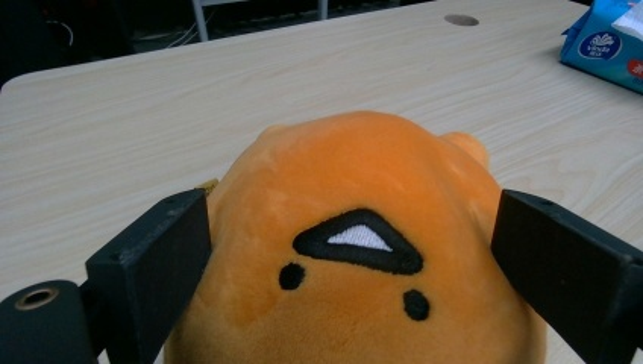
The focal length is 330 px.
> What's the camera depth reading for the spot at (369,282)?
Approx. 8.6 centimetres.
> quick q: the spot at (260,43) farther from cam than the spot at (369,301)? Yes or no?
Yes.
> Let me know the depth of the spot at (496,298).
Approx. 8.7 centimetres.
> From this vantage point, how far off is the spot at (46,134)?
Approx. 26.8 centimetres.
